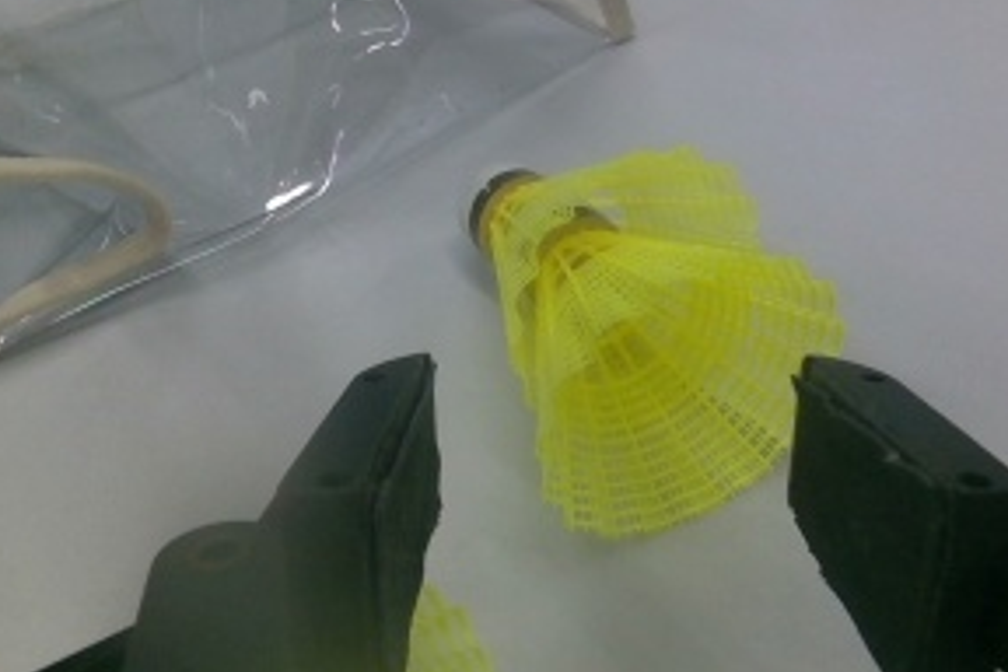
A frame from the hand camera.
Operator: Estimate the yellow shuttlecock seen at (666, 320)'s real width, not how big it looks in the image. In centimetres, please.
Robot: 6.3 centimetres
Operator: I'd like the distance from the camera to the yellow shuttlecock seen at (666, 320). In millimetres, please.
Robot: 178 millimetres
